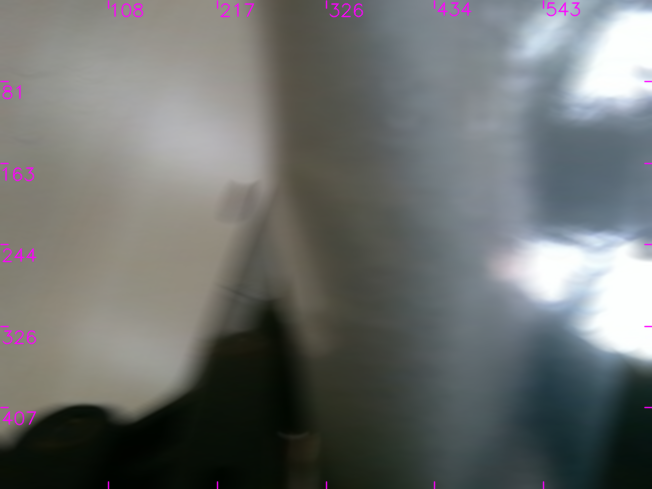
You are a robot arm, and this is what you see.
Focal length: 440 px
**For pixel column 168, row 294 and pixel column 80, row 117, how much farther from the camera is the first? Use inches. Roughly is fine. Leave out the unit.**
8

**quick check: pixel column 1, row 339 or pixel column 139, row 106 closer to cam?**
pixel column 1, row 339

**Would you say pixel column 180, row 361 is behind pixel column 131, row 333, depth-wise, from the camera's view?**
yes

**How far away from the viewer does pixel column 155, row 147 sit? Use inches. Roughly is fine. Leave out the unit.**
12

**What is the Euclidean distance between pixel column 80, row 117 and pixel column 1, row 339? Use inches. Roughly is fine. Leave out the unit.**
5

